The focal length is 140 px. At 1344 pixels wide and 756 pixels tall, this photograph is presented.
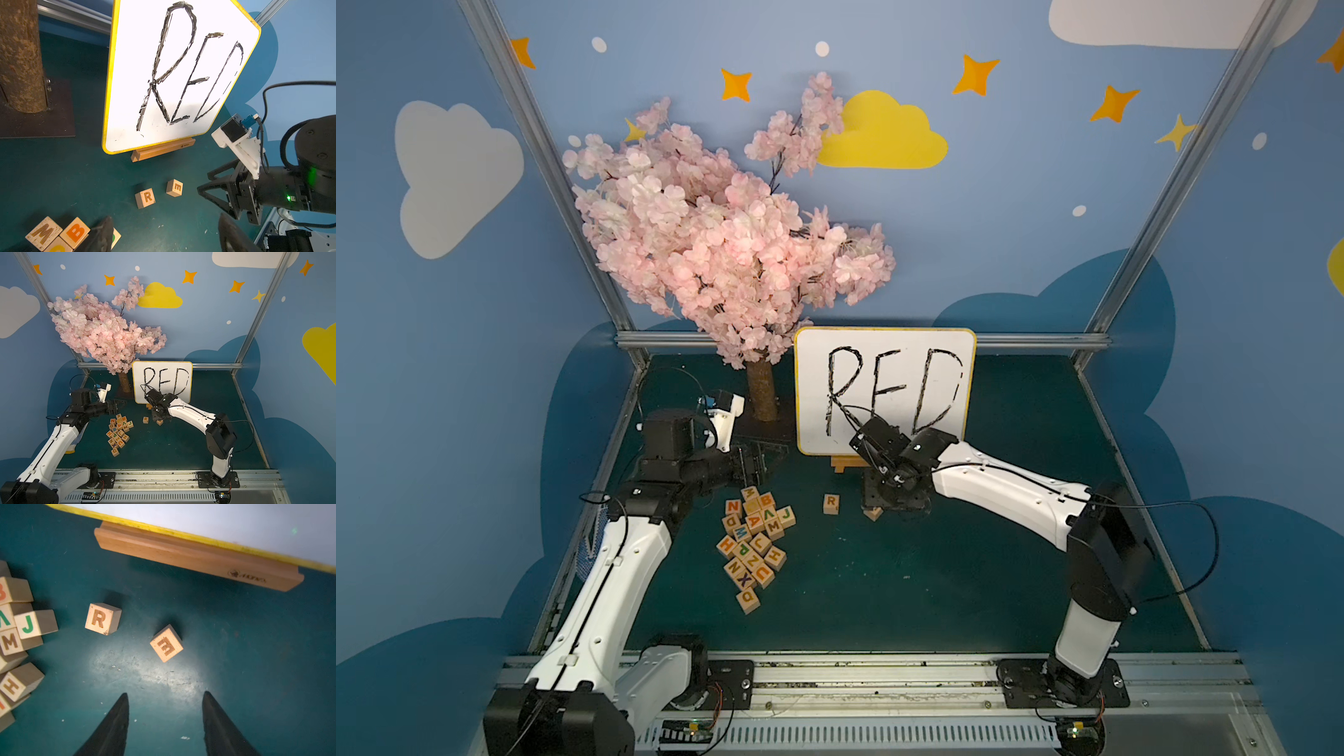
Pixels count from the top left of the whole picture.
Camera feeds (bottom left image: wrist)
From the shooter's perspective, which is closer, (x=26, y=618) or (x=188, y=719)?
(x=26, y=618)

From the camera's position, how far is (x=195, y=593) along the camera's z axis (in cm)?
19.2

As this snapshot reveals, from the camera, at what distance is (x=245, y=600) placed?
0.632ft

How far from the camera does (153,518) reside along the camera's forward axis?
0.131 meters

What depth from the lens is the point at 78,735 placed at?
22.4cm

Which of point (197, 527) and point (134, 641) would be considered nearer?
point (197, 527)

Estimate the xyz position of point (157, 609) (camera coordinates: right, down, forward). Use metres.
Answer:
(-0.015, -0.026, 0.196)

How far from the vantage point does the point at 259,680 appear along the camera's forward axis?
0.680ft

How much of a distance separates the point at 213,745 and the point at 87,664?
192 millimetres

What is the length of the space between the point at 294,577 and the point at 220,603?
0.076 m

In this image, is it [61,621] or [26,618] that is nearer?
[26,618]

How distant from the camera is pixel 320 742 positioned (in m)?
0.218

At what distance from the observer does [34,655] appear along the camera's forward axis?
20.7 centimetres

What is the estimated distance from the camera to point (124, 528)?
13.4 centimetres

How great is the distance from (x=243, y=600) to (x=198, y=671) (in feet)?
0.358

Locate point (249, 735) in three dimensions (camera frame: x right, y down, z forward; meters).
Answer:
(0.120, 0.144, 0.219)

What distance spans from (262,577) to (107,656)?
0.209 m

